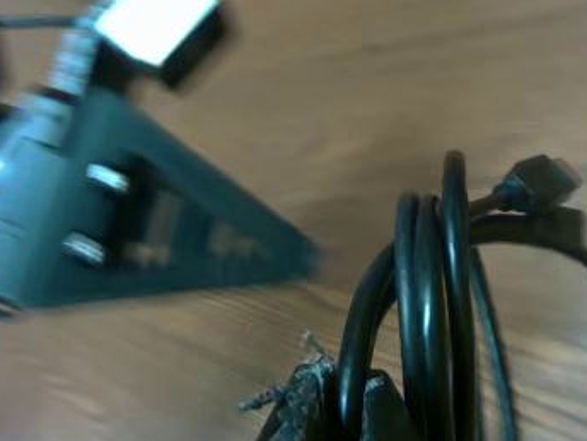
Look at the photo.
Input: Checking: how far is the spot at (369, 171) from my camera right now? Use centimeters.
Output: Estimated at 41.9 centimeters.
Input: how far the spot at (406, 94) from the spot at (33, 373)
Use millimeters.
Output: Around 572 millimeters, point to point.
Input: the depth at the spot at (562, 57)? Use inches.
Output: The depth is 13.0 inches.
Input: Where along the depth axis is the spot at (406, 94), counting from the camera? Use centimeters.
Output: Its depth is about 41.5 centimeters.
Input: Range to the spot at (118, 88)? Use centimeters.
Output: Approximately 22.1 centimeters.
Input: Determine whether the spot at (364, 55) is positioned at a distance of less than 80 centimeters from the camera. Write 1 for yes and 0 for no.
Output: 1
